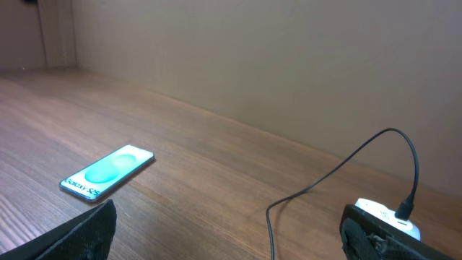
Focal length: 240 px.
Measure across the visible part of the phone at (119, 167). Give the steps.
True span ≈ 14.3 cm
Edge pixels: (73, 193), (149, 151)
Span in pixels = √((149 − 73)² + (193 − 151)²) = 87 px
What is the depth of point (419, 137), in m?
0.50
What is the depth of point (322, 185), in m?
0.46
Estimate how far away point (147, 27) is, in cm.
73.8
